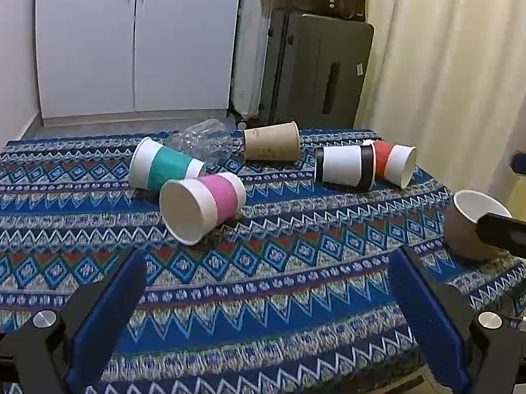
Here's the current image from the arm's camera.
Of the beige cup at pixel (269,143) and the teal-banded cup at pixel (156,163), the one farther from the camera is the beige cup.
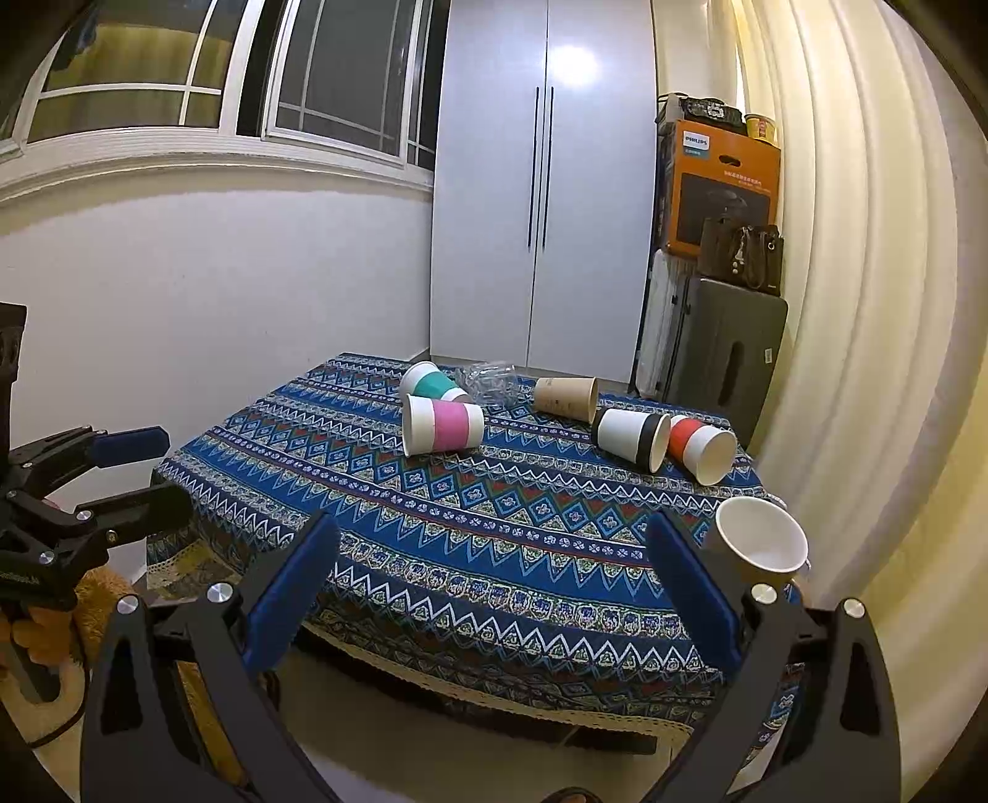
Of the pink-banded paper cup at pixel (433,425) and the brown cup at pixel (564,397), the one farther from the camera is the brown cup.
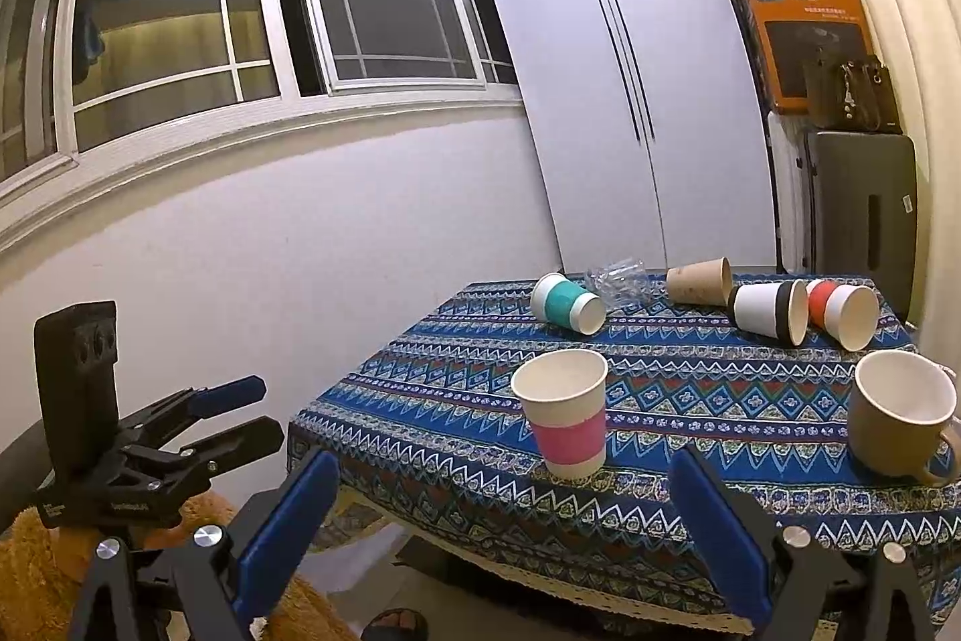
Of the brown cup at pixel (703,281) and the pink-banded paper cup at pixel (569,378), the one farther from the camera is the brown cup.
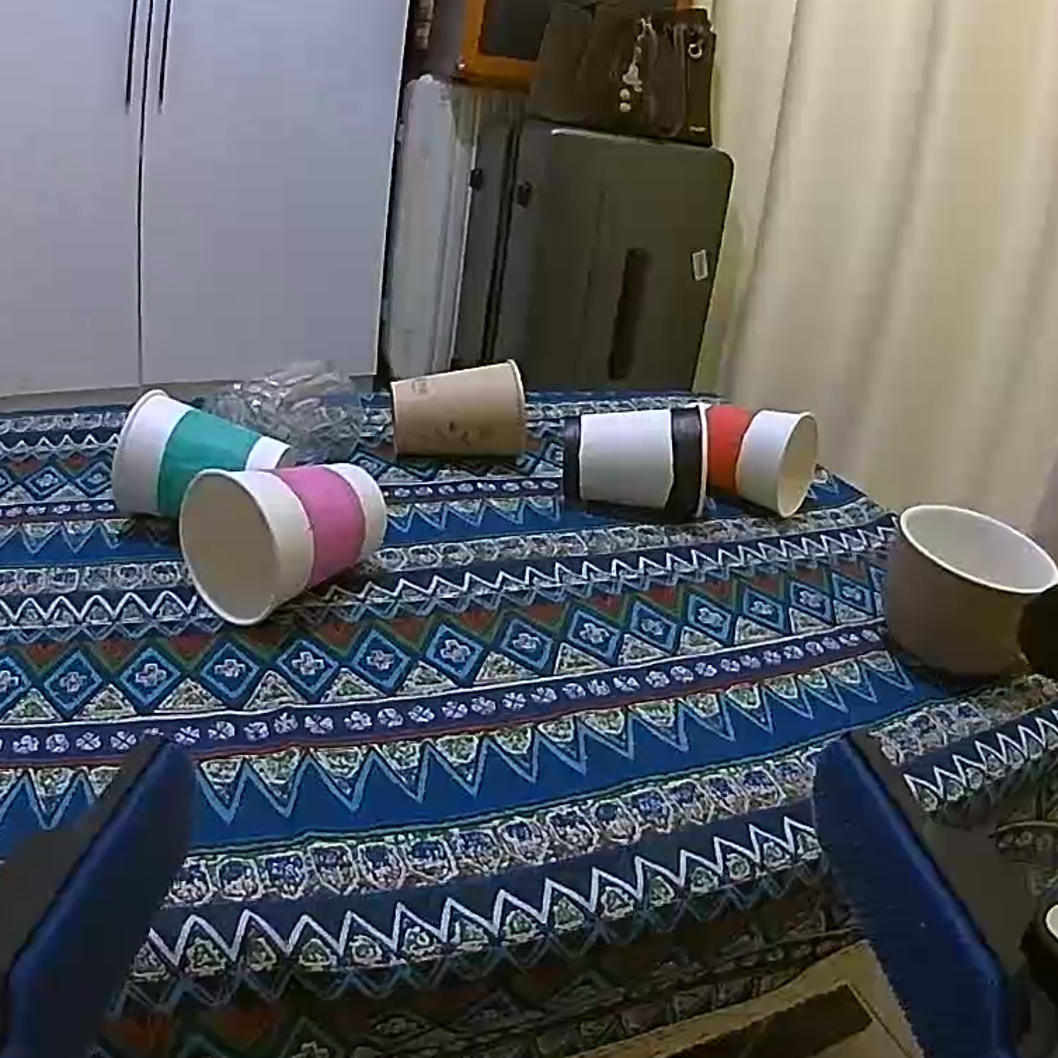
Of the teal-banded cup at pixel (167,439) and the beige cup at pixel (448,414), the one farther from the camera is the beige cup.
